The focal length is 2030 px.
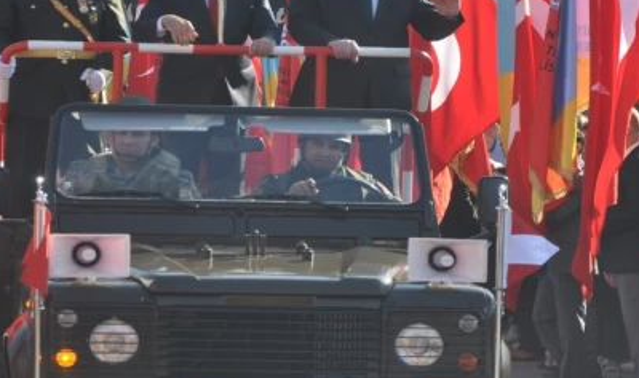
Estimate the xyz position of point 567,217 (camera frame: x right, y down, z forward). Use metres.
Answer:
(1.78, 0.21, 14.54)

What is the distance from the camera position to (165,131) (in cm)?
872

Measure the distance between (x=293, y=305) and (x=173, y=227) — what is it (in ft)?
4.06

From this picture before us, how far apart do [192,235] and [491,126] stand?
8433 millimetres

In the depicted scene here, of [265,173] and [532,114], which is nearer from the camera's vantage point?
[265,173]

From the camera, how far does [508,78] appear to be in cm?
1566

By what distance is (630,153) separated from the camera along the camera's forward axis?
1346cm

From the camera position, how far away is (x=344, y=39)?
1013 centimetres

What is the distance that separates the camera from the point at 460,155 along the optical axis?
15.4 meters

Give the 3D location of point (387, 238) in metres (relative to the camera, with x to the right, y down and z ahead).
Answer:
(0.29, 0.21, 8.57)

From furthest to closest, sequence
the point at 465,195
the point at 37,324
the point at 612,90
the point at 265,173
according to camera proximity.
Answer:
the point at 465,195
the point at 612,90
the point at 265,173
the point at 37,324

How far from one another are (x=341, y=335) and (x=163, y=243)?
4.04 feet

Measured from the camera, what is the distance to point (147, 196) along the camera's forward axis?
8551 mm

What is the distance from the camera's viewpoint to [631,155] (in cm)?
1345

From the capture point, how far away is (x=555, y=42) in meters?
14.3

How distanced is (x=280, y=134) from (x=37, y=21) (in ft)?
7.29

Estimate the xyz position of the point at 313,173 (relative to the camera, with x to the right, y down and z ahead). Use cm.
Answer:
(-2, -7, 867)

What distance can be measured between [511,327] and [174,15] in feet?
24.3

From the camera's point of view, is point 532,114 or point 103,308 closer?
point 103,308

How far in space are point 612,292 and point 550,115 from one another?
2091 mm

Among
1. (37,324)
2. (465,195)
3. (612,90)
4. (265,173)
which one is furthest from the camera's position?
(465,195)

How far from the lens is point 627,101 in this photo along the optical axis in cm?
1314

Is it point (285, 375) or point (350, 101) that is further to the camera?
point (350, 101)
